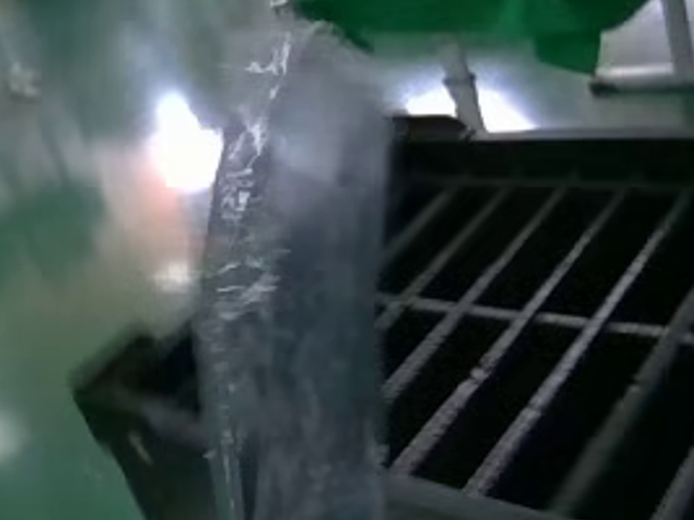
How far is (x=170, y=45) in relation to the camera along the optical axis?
483.7 centimetres

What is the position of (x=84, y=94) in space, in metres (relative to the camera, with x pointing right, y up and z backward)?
(-1.214, 0.765, -4.599)

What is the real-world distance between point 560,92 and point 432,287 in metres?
1.63

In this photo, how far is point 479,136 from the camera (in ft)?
2.29

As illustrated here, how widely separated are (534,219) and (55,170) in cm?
342.1

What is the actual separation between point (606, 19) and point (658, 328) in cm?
124.1

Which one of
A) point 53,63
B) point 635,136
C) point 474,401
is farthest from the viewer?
point 53,63

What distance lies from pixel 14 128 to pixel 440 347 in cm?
429.6

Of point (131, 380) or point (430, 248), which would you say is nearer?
point (131, 380)

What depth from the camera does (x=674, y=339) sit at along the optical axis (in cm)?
50.2

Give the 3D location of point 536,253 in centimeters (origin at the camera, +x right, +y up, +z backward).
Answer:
(10.9, 0.4, -61.8)

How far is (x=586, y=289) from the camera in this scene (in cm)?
58.0

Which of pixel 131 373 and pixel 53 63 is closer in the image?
pixel 131 373

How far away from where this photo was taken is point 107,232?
315.4cm

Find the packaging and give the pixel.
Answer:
(287,310)

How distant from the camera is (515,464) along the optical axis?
0.47 metres

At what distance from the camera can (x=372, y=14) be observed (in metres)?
1.85

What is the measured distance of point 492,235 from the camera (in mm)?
647
